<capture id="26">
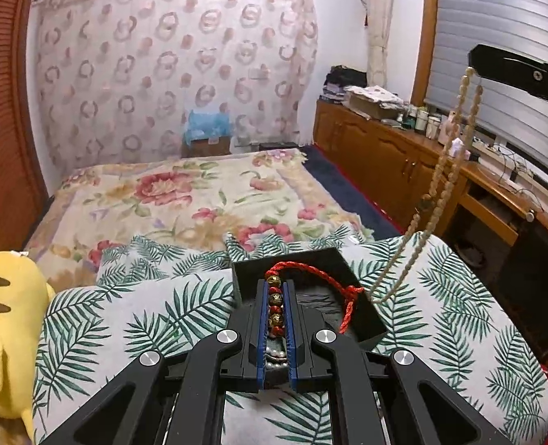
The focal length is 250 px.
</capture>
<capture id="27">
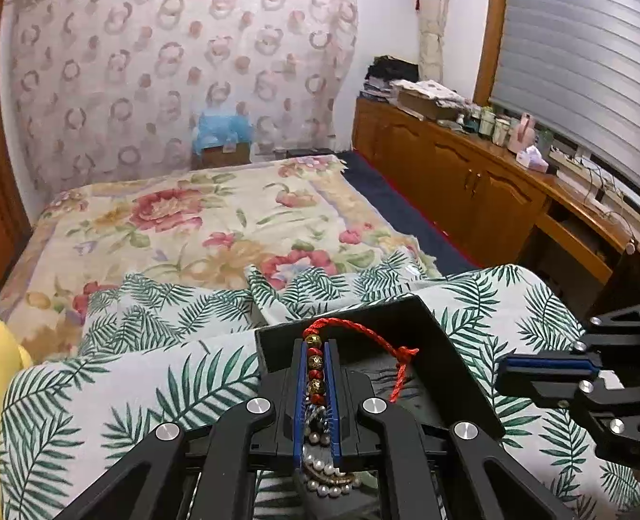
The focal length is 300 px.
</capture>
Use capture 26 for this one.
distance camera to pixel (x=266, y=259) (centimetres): 27.7
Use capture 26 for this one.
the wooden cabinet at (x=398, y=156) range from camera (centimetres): 141.6
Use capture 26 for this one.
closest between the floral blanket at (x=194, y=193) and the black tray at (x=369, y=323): black tray
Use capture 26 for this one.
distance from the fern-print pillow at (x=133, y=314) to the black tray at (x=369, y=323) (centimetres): 27.1
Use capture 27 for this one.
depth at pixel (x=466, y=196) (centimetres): 135.0
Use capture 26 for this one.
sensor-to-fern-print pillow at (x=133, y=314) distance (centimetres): 25.3
